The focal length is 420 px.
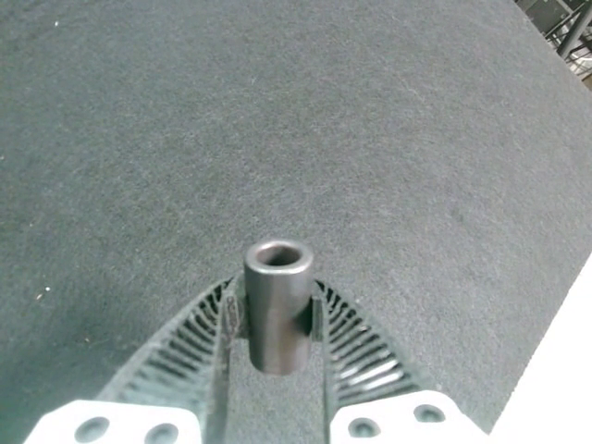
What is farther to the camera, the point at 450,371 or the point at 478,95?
the point at 478,95

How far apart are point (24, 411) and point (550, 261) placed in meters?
0.277

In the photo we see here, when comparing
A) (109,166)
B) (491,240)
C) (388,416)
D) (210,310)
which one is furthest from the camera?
(491,240)

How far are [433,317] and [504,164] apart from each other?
4.74 inches

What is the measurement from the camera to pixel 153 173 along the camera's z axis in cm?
18.9

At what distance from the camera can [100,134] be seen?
18.7cm

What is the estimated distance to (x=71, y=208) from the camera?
0.173 meters

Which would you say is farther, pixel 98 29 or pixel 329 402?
pixel 98 29

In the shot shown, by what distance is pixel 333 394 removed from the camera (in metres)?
0.085

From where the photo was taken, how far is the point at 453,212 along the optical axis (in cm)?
24.3

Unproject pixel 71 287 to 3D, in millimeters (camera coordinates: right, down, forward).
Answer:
(-92, 25, 164)

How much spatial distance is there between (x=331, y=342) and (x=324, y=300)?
0.019m

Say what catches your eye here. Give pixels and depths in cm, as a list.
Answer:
- dark grey sleeve (278, 300): 11.7 cm

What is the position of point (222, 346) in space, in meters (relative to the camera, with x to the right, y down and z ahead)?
(-0.020, 0.030, 0.100)

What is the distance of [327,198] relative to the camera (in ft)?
0.711

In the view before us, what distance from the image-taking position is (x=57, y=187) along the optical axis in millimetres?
174

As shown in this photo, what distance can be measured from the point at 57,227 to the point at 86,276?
0.077 ft

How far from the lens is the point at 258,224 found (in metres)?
0.199
